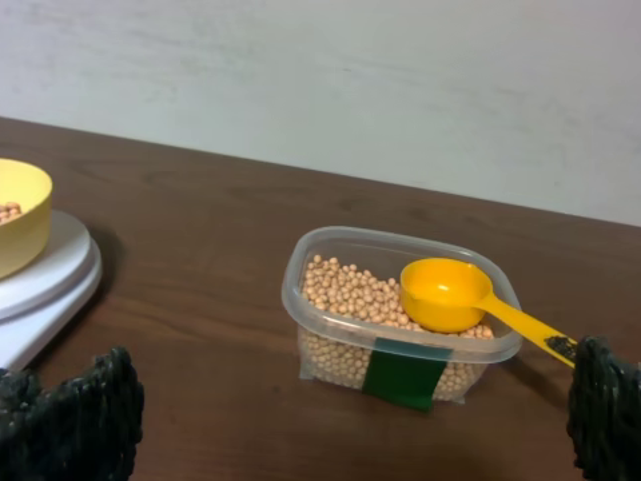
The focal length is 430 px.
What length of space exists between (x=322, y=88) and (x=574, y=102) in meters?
0.33

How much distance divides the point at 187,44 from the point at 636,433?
597 millimetres

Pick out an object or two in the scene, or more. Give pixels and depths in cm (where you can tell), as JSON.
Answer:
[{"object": "tub", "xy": [398, 321]}, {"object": "green label", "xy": [403, 372], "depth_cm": 27.2}]

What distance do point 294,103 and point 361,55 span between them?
10.6 centimetres

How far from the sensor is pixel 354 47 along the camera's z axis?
0.53 metres

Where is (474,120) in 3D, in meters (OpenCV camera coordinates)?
(0.206, -0.159, 0.563)

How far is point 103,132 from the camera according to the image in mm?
622

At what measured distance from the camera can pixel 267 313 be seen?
35.7 cm

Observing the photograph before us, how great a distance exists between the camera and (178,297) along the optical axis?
1.192 ft

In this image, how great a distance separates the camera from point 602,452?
7.7cm

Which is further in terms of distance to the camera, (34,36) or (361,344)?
(34,36)

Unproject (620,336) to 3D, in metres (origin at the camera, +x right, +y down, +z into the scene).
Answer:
(0.275, 0.088, 0.379)

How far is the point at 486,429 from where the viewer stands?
0.28m

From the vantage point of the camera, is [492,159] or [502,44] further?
[492,159]

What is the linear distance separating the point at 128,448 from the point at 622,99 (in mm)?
652

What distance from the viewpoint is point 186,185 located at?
539 mm

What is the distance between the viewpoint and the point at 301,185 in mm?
573

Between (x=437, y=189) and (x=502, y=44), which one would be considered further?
(x=437, y=189)
